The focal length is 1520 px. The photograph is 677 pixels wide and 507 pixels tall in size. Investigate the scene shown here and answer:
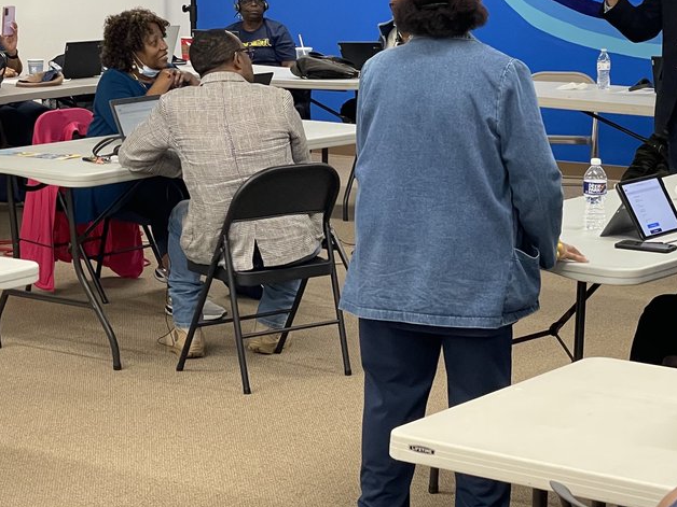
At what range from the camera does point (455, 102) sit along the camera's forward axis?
3436mm

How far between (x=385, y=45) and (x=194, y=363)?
3889 millimetres

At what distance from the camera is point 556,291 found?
680 centimetres

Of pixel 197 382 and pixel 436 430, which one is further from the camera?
pixel 197 382

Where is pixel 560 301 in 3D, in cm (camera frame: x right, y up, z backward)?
(96, -21, -661)

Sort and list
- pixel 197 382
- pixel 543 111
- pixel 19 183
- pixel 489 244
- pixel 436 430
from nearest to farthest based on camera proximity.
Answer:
pixel 436 430
pixel 489 244
pixel 197 382
pixel 19 183
pixel 543 111

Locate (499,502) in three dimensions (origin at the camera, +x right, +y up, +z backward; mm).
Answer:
(396, -611, -3761)

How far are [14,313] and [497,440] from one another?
4.12 metres

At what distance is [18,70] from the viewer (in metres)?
8.86

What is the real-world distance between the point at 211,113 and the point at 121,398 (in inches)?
40.8

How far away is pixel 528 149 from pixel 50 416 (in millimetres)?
2241

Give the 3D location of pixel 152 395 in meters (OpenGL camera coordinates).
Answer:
(-0.64, -0.49, -5.28)

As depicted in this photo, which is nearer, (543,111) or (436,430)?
(436,430)

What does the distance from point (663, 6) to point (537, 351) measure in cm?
153

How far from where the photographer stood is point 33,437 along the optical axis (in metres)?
4.82

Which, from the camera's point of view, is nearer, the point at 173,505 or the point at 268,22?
the point at 173,505

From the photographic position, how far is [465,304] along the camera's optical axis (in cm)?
352

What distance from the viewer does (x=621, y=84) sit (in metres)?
9.68

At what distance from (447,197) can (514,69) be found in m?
0.33

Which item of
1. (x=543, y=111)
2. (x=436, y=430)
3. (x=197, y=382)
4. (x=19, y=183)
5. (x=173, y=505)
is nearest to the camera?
(x=436, y=430)

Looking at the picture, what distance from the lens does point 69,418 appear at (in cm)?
502

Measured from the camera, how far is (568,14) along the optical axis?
383 inches

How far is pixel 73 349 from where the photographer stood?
5869 millimetres
